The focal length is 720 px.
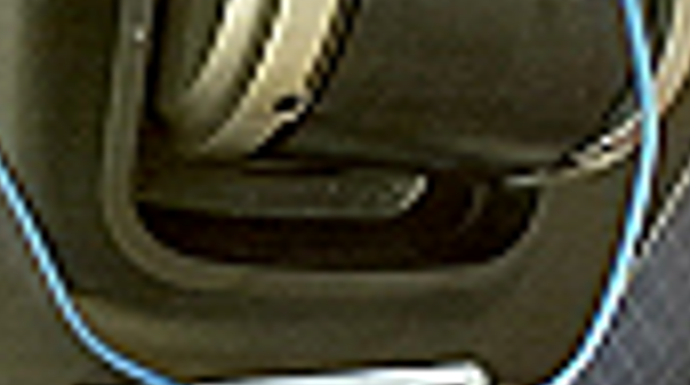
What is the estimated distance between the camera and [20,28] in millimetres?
236

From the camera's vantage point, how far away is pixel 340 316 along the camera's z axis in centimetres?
32.7

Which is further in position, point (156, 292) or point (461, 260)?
point (461, 260)

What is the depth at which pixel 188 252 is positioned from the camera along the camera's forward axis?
260 millimetres

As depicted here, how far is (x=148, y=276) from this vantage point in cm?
26.9

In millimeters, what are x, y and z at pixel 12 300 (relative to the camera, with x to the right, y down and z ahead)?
(-119, 39, 244)

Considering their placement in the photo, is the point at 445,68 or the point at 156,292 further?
the point at 156,292

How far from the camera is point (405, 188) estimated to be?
15.53 inches

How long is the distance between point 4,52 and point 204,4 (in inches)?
3.05

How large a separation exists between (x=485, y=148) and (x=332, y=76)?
80 mm

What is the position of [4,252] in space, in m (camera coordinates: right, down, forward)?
(-0.120, 0.021, 0.240)

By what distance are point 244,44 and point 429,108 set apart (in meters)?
0.07

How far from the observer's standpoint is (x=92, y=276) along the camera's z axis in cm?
25.6

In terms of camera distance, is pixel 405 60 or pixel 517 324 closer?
pixel 405 60

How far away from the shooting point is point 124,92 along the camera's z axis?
23.1cm

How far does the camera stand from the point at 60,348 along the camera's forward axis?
0.26 meters

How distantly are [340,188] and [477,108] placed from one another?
0.14 metres

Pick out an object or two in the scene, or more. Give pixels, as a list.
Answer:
- blue cable (4, 188)
